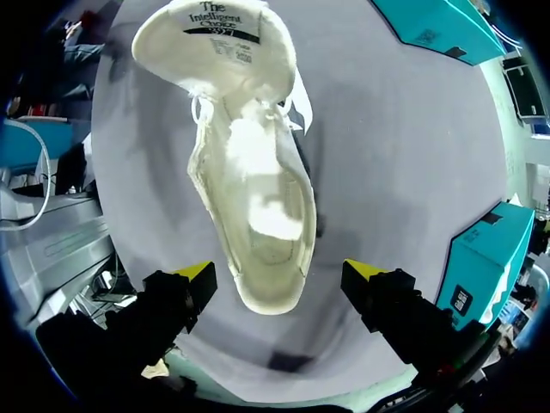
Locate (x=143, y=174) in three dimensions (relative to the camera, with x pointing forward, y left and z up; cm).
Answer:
(21.3, 19.8, 3.5)

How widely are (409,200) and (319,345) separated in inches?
11.85

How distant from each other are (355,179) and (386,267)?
0.477ft

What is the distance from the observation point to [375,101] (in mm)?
190

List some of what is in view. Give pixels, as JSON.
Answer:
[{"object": "tongue", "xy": [219, 39]}]

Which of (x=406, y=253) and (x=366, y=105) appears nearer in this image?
(x=366, y=105)

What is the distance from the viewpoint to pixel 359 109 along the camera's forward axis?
0.634ft

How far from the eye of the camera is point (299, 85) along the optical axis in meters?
0.18

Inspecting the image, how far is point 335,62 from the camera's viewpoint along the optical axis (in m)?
0.18

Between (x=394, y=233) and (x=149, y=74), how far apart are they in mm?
448

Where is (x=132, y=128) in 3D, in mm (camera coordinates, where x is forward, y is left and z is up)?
(202, 229, 109)

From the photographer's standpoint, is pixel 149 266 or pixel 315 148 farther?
pixel 149 266

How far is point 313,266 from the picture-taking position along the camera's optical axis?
228mm

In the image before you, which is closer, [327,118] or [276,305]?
[276,305]

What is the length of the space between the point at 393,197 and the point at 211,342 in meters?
0.42

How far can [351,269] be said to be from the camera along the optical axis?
3.72 inches

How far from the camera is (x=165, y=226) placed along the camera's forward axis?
22.5 cm

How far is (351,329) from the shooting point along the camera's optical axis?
250 mm
